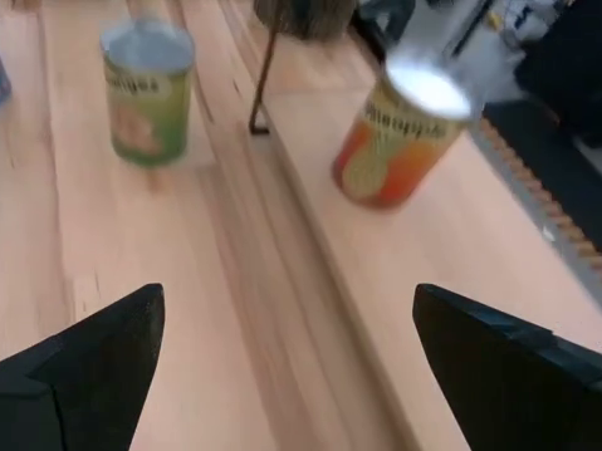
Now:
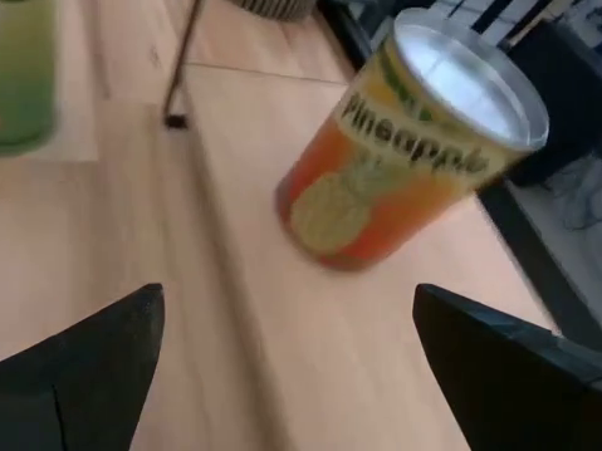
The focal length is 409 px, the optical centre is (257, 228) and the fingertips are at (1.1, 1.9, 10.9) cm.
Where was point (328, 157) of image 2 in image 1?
[359, 138]
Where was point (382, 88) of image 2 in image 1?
[382, 97]
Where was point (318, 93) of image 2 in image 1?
[351, 98]
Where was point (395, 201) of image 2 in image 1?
[400, 158]
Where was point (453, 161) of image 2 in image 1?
[426, 131]
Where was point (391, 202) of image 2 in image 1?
[398, 159]
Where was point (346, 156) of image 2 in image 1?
[369, 136]
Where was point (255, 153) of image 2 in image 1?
[316, 143]
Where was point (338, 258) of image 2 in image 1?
[375, 201]
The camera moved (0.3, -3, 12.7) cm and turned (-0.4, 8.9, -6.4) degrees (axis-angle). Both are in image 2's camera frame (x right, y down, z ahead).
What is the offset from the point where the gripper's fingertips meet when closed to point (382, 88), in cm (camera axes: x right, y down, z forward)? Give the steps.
Match in image 1: (382, 97)
Lens distortion: small
Corrected for the turn = (382, 97) rotated by (0.4, -8.9, 6.4) degrees = (329, 109)
Disparity in x = 329 - 382 = -53 px
Pixels from centre = 329 - 257 = 72 px
Depth = (focal length * move right - pixels from centre * move ahead) / disparity = (409 * 0.3 - 72 * 12.7) / (-53) = (122.7 - 914.4) / (-53) = -791.7 / (-53) = 14.9 cm
Right of the camera = (x - centre x) * depth / focal length = (382 - 257) * 14.9 / 409 = 4.6 cm
Down from the camera = (y - centre y) * depth / focal length = (88 - 228) * 14.9 / 409 = -5.1 cm
From the fingertips = (right, down, depth) - fingertips = (4.6, -5.1, 14.9) - (1.1, 1.9, 10.9) = (3.5, -7.0, 4.0) cm
Between the fingers? no
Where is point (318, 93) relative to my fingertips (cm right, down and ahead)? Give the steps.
Match in image 1: (351, 98)
Lens distortion: small, but the shift is too small to rely on once the turn is undone
Depth by eye: about 28.0 cm
Right of the camera = (x - centre x) * depth / focal length = (318 - 257) * 28.0 / 409 = 4.2 cm
Down from the camera = (y - centre y) * depth / focal length = (93 - 228) * 28.0 / 409 = -9.2 cm
From the fingertips = (right, down, depth) - fingertips = (4.2, -9.2, 28.0) - (1.1, 1.9, 10.9) = (3.1, -11.1, 17.1) cm
Between the fingers? no
